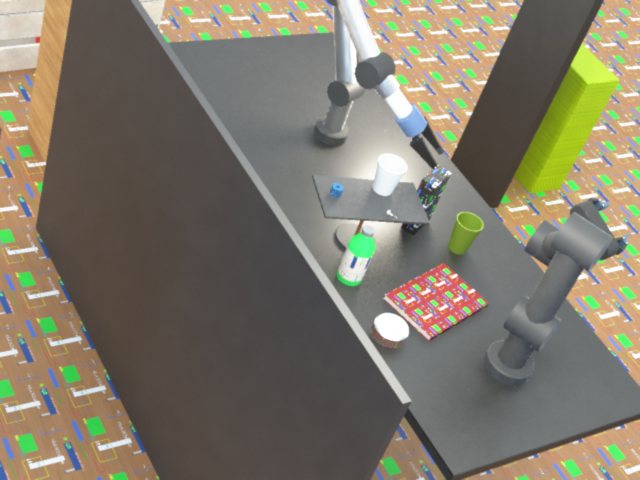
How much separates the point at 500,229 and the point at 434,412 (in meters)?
0.742

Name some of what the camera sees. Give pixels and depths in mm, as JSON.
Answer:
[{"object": "book", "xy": [436, 301], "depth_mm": 2791}]

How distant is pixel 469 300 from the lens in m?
2.829

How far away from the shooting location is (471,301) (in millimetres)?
2829

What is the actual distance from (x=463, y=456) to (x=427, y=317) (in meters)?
0.397

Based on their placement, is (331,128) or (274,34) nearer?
(331,128)

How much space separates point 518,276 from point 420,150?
422 millimetres

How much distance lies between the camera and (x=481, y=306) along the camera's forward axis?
9.270 feet

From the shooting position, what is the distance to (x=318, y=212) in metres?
2.938

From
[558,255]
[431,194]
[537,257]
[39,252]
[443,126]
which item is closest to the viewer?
[558,255]

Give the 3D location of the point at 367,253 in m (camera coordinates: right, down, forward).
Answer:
(0.113, 0.032, 2.698)

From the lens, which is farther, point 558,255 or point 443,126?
point 443,126

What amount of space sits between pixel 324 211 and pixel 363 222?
0.170 meters

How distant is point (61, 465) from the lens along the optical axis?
299.3 cm

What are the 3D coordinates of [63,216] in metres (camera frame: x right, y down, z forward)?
(-0.763, -0.070, 3.371)

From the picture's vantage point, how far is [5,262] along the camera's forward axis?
11.357ft

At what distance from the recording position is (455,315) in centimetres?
277.4

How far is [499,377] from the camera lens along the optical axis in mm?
2656
